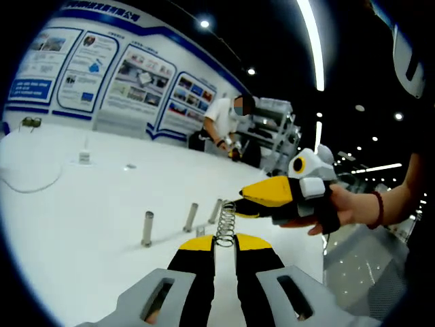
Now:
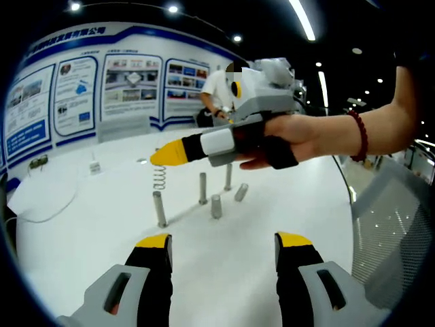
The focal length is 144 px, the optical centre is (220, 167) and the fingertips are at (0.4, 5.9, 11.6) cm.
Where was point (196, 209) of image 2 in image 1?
[180, 235]
